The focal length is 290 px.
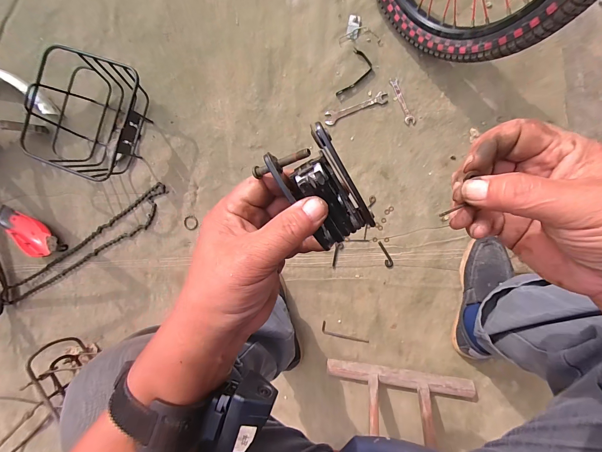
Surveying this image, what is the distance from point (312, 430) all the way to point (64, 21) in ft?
3.861

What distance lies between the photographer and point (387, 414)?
67.7cm

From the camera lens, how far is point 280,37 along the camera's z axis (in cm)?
69.2

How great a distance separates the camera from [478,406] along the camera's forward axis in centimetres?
65.5

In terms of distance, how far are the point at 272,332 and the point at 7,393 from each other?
2.979ft

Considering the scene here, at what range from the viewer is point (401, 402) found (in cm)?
67.2

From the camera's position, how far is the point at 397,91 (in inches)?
26.22

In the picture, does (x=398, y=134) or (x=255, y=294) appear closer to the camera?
(x=255, y=294)

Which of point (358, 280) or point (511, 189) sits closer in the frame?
point (511, 189)

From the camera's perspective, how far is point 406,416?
66.6 cm

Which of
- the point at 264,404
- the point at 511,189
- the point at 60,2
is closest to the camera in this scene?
the point at 511,189

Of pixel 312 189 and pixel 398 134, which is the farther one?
pixel 398 134

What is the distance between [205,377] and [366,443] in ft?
0.708

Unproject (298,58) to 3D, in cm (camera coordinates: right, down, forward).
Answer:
(-0.6, -40.3, 69.3)

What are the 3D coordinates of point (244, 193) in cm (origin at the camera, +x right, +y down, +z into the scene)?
(-4.1, -2.4, 21.1)

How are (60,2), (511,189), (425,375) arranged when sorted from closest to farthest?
(511,189) < (425,375) < (60,2)

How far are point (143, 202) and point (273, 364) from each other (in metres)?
0.505

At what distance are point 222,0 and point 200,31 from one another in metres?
0.088

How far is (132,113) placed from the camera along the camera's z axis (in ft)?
2.069

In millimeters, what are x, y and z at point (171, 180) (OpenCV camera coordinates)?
(-325, -113, 722)

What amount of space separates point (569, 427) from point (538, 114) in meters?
0.628

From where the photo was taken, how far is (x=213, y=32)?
69.9cm

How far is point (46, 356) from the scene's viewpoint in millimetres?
756
